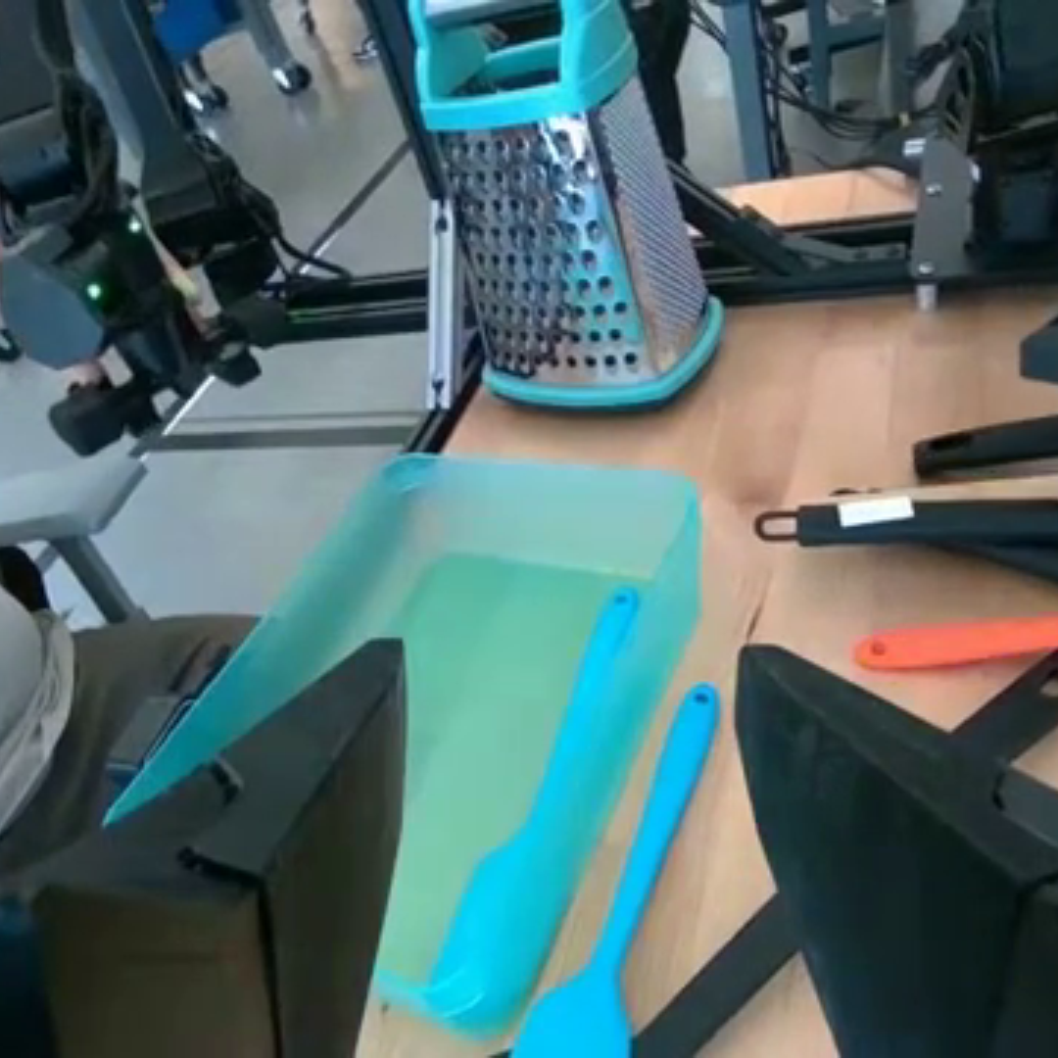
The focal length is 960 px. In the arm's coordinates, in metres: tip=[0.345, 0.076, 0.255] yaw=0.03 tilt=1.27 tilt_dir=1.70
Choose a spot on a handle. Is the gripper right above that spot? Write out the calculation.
Handle: pixel (695, 721)
Spot straight below the gripper: below the picture
Offset right in the picture ≈ -0.002 m
Offset up in the picture ≈ 0.197 m
Picture right, in the arm's axes = (cos(yaw), sin(yaw)) = (cos(0.03), sin(0.03)) = (1.000, 0.030)
Picture up, in the arm's axes = (-sin(yaw), cos(yaw)) = (-0.030, 1.000)
Move = offset right · picture right + offset up · picture up = -0.002 · (1.000, 0.030) + 0.197 · (-0.030, 1.000) = (-0.008, 0.197) m
New position = tip + move = (0.345, 0.076) + (-0.008, 0.197) = (0.337, 0.273) m
Length of the move = √((-0.008)² + 0.197²) = 0.197 m
Lined up (within 0.02 m)? 0.197 ≥ 0.02, so no
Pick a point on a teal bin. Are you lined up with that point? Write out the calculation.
Teal bin: pixel (480, 556)
Spot straight below the gripper: below the picture
Offset right in the picture ≈ -0.103 m
Offset up in the picture ≈ 0.344 m
Picture right, in the arm's axes = (cos(yaw), sin(yaw)) = (cos(0.03), sin(0.03)) = (1.000, 0.030)
Picture up, in the arm's axes = (-sin(yaw), cos(yaw)) = (-0.030, 1.000)
Move = offset right · picture right + offset up · picture up = -0.103 · (1.000, 0.030) + 0.344 · (-0.030, 1.000) = (-0.113, 0.341) m
New position = tip + move = (0.345, 0.076) + (-0.113, 0.341) = (0.232, 0.417) m
Length of the move = √((-0.113)² + 0.341²) = 0.359 m
Lined up (within 0.02 m)? 0.359 ≥ 0.02, so no
